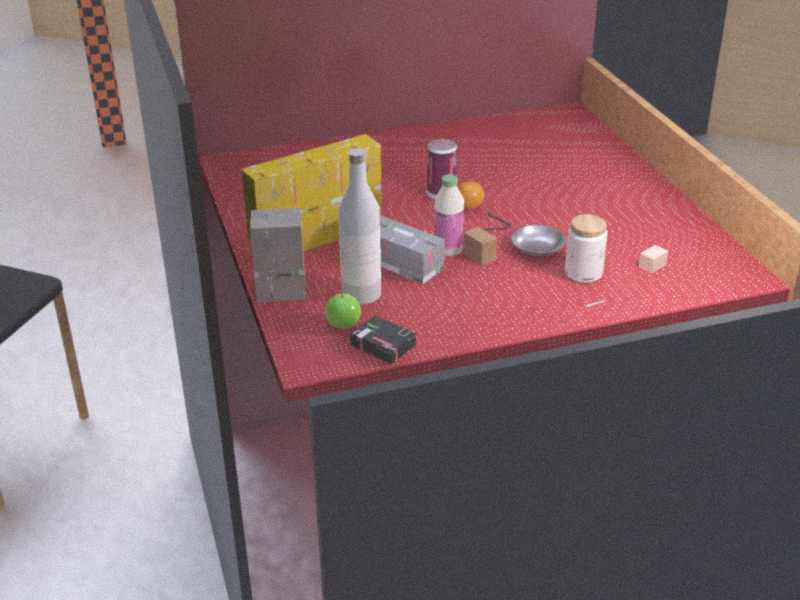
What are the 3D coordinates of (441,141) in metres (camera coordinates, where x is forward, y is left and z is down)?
(2.393, -0.091, -0.347)

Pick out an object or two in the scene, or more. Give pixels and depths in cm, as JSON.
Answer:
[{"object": "block", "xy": [653, 259], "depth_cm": 214.7}, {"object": "jar", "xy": [586, 248], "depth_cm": 209.1}]

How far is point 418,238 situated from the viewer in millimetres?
2150

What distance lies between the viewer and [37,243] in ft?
13.051

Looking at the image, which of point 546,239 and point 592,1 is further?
point 592,1

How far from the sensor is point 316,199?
2202mm

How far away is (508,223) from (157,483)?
1.250m

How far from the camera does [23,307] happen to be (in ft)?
9.220

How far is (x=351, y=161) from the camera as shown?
194.8 cm

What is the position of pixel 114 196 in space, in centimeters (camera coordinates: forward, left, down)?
(427.2, 111.5, -40.4)

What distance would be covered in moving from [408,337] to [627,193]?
765mm

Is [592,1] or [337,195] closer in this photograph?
[337,195]

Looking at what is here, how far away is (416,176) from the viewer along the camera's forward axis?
2.521 metres

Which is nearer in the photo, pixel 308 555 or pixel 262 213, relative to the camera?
pixel 262 213

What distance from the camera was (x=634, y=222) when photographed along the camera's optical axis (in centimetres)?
233.6

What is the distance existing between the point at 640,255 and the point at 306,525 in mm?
1160

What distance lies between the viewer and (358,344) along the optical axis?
1957 mm

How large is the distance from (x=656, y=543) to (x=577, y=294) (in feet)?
1.593
